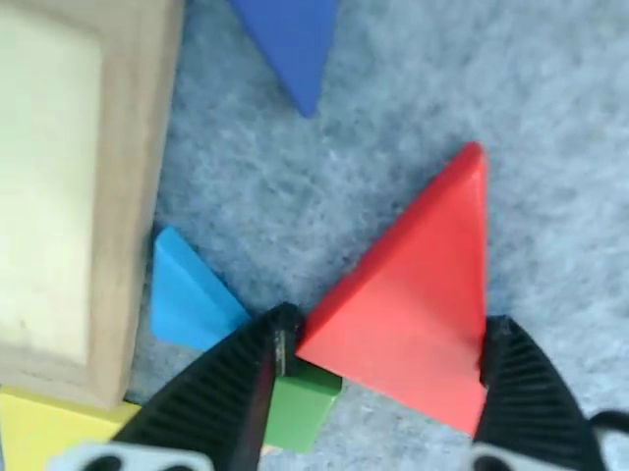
The camera sees the red triangle near column 413, row 286 at a depth of 4 inches.
Looking through the camera, the surface at column 38, row 183 is about 4 inches away.
The depth of the surface at column 108, row 399 minus the depth of the surface at column 246, row 91 comes out to 2 inches.
The picture puts the surface at column 104, row 165 at a depth of 3 inches.
The surface at column 316, row 180 appears at a camera distance of 4 inches.
Checking the surface at column 290, row 417 against the surface at column 572, row 282, the farther from the camera turns out to be the surface at column 290, row 417.
